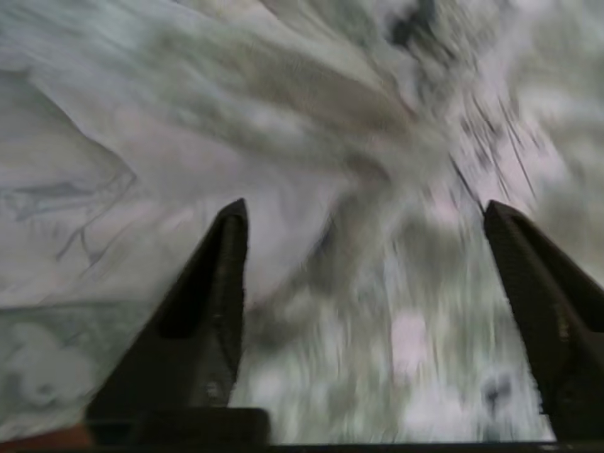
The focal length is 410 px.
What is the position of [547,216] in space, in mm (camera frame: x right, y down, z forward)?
(131, -6, 205)

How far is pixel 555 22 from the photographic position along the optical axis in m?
0.183

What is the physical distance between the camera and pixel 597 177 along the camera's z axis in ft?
0.616

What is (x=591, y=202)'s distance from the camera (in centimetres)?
19.1

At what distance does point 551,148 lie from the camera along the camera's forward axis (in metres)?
0.199

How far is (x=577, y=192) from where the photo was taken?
195mm

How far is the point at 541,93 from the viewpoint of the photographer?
195mm

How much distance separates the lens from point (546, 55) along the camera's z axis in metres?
0.189

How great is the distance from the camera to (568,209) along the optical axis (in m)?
0.199

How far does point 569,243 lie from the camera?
201 millimetres
